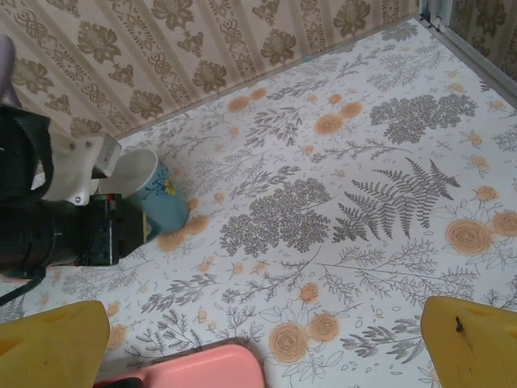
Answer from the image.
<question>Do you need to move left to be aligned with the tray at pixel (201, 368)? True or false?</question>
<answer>True.</answer>
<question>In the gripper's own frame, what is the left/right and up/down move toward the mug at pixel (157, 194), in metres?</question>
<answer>0.122 meters left, 0.089 meters down.</answer>
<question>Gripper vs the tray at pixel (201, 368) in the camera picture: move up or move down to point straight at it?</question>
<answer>Down.</answer>
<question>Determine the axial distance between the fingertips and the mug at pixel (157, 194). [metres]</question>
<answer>About 0.273 meters.</answer>
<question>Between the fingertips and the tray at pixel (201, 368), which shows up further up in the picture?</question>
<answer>The fingertips.</answer>
